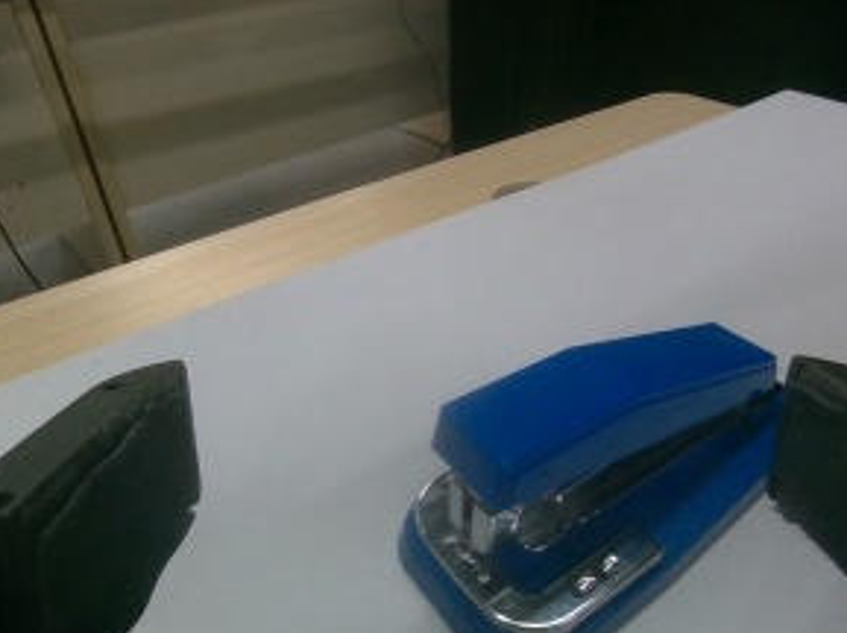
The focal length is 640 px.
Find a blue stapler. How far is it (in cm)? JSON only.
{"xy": [608, 449], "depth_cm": 14.4}
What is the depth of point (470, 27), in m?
1.29
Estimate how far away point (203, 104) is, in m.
1.30
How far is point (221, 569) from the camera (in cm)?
17.5
